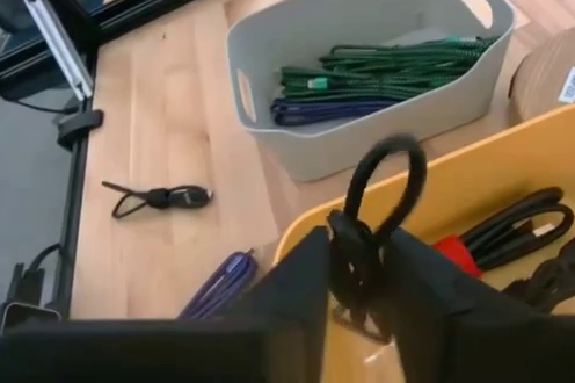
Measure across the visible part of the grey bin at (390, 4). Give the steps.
Actual size: about 19.6 cm
Edges: (237, 111), (512, 9)
Apparent size = sqrt((512 - 237)^2 + (111 - 9)^2) = 293 px
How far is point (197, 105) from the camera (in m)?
0.409
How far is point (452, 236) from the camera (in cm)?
22.5
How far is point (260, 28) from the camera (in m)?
0.325
